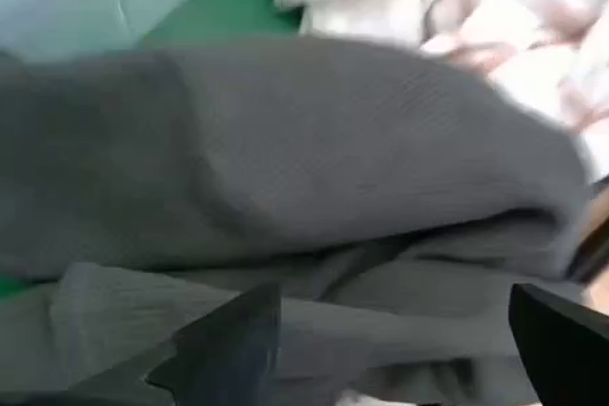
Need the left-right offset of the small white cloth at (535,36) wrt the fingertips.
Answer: 81 millimeters right
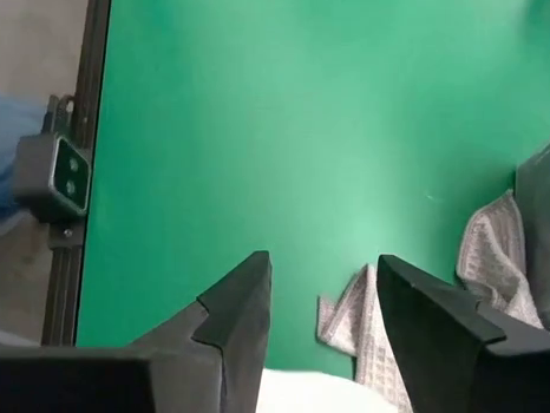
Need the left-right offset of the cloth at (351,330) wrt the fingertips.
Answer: 33 millimeters right
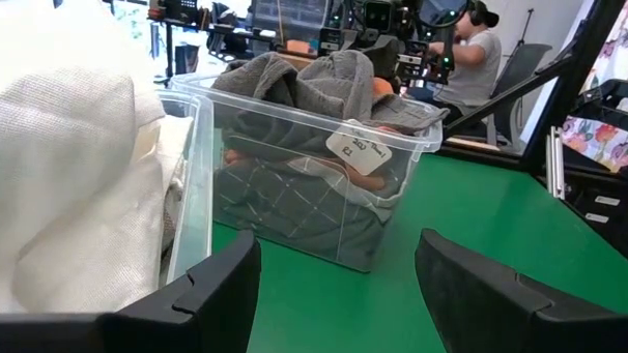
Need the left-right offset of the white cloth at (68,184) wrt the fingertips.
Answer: 86 millimeters left
